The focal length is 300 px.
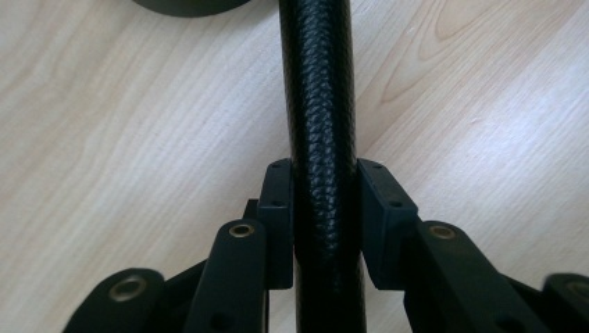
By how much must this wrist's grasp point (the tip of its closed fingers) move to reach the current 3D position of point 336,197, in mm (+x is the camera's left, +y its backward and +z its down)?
(-3, 23, 2)

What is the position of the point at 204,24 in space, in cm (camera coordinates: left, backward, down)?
(5.5, -18.3, -8.7)

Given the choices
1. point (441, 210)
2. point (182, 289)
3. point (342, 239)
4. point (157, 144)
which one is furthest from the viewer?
point (157, 144)

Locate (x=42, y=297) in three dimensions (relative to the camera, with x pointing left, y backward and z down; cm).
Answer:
(16.3, -19.3, 8.5)

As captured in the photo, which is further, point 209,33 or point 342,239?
point 209,33

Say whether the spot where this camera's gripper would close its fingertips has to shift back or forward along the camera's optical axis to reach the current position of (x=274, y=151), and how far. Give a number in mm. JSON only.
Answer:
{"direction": "forward", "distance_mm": 64}

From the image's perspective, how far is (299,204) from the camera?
0.094 metres

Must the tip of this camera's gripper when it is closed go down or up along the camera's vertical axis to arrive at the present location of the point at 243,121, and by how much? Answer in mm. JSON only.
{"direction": "up", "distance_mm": 34}

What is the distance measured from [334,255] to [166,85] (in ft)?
0.503

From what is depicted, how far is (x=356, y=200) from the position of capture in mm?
94

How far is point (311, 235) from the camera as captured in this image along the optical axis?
91 mm

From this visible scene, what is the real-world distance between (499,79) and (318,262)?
5.83 inches

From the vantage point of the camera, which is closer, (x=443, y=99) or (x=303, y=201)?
(x=303, y=201)

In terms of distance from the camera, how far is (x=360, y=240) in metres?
0.093

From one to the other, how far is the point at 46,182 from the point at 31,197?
0.58 inches

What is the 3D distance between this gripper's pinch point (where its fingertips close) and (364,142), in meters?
0.068

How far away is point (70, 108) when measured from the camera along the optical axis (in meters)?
0.193

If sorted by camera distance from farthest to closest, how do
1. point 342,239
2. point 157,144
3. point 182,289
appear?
point 157,144
point 342,239
point 182,289

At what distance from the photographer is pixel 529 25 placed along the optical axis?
0.528 feet

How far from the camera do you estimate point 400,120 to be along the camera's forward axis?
0.169m

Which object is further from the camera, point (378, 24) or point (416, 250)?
point (378, 24)

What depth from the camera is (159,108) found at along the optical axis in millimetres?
186

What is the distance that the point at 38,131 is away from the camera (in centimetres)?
19.6

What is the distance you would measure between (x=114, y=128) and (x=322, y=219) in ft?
0.532

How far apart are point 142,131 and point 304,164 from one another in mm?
138

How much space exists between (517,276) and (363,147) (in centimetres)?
10.7

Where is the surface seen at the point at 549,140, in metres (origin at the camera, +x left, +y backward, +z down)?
(-0.135, -0.159, -0.014)
